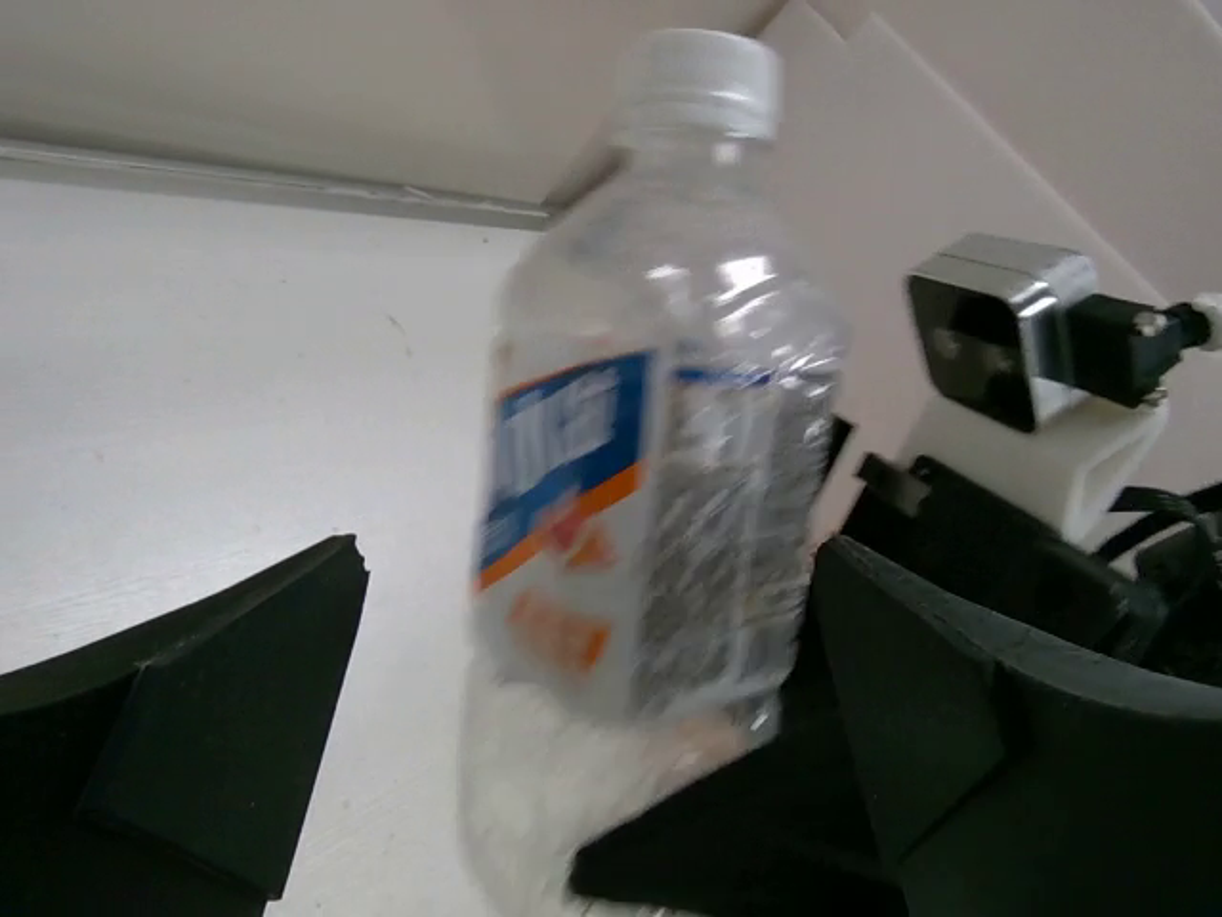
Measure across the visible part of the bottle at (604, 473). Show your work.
True size ≈ 6.7 cm
Edges: (490, 457), (811, 503)
Size in pixels = √((811 − 490)² + (503 − 457)²) = 324 px
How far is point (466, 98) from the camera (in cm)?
68.0
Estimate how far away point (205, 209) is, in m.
0.571
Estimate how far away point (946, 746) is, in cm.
9.1
